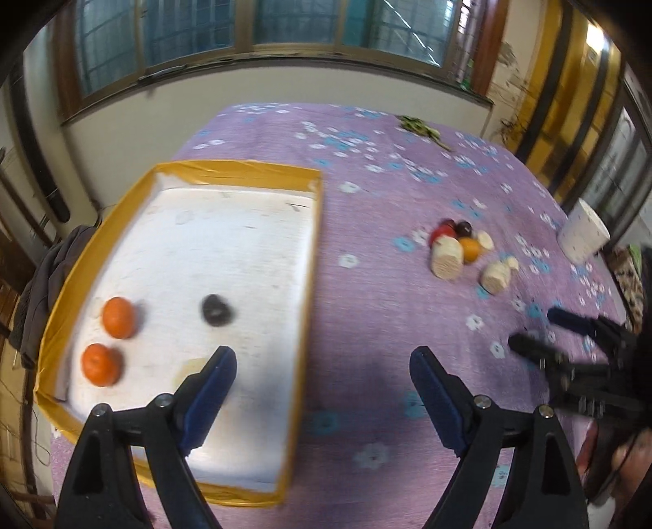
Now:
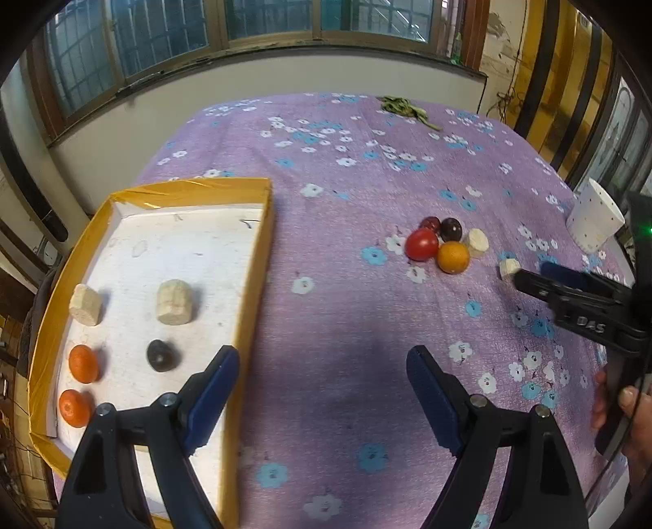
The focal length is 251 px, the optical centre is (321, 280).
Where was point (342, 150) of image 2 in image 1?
[371, 158]
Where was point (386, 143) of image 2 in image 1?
[407, 157]
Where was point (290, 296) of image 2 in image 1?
[337, 268]
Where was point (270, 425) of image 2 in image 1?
[324, 376]
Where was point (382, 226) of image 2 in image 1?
[409, 222]
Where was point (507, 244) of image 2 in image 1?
[508, 247]
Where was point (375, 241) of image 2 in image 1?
[404, 232]
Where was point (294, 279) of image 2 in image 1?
[340, 255]
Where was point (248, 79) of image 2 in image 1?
[268, 84]
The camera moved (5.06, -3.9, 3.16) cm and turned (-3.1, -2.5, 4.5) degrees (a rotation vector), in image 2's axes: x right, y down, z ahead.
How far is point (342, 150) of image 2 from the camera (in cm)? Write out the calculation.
In image 1: (371, 158)
Lens distortion: too large to triangulate
Depth ≈ 33.2 cm
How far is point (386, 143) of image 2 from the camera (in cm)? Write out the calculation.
In image 1: (407, 157)
Lens distortion: too large to triangulate
Depth ≈ 34.9 cm
